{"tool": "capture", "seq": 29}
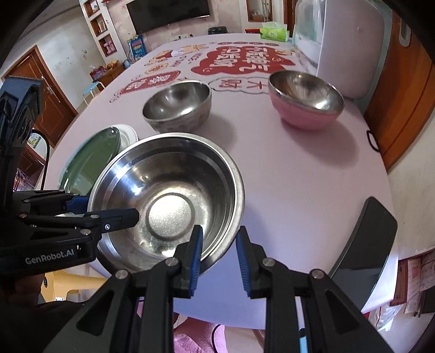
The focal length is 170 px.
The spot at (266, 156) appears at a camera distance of 214 mm.
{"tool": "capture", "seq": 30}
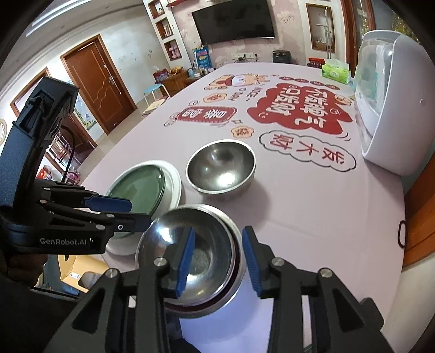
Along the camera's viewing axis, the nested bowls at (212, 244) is 183 mm out.
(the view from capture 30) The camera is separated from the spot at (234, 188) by 223 mm.
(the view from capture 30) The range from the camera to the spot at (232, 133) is 389 mm.
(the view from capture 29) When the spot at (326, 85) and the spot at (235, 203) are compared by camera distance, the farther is the spot at (326, 85).
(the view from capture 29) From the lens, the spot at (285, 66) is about 354 mm away.
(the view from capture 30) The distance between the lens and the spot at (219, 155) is 288 mm.
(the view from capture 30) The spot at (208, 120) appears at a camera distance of 452 mm.
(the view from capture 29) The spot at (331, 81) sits 239 mm from the camera.
